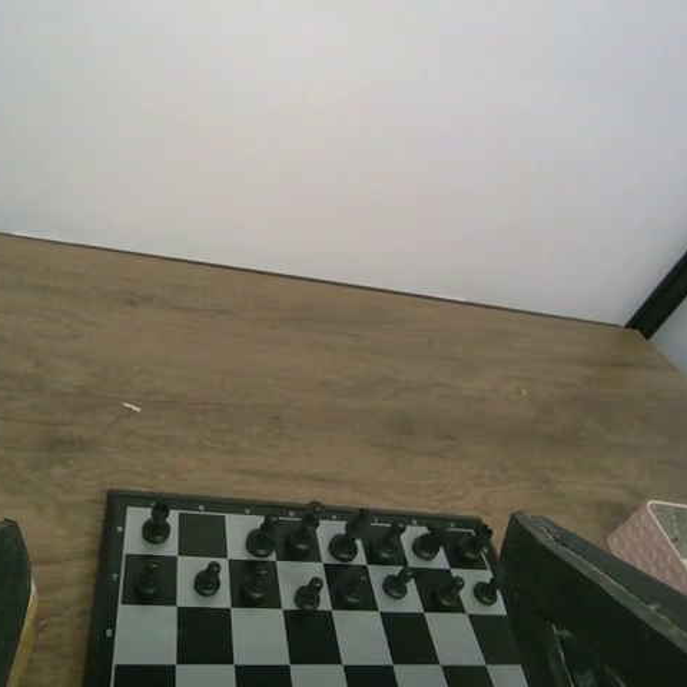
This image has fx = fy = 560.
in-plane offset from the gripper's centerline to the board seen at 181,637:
left 0.05 meters, down 0.20 meters
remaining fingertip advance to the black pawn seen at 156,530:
0.20 meters
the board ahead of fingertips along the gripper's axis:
0.14 meters
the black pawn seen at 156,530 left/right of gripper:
left
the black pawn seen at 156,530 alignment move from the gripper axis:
left 0.07 meters, down 0.18 meters
